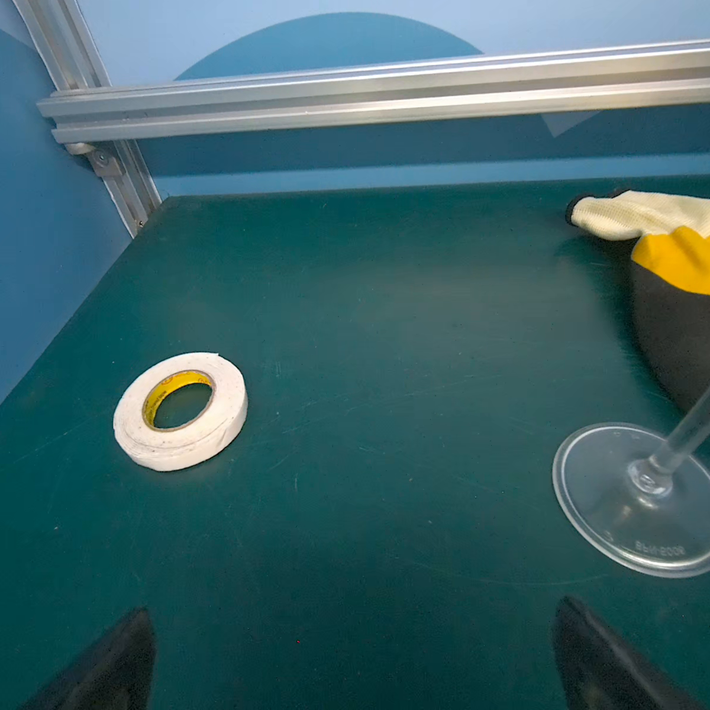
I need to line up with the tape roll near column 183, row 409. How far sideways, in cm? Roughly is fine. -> 9 centimeters to the left
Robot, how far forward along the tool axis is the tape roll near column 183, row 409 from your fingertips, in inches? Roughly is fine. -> Approx. 6 inches
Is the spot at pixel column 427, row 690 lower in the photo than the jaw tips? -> Yes
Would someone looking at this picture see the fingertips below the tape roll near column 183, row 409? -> Yes
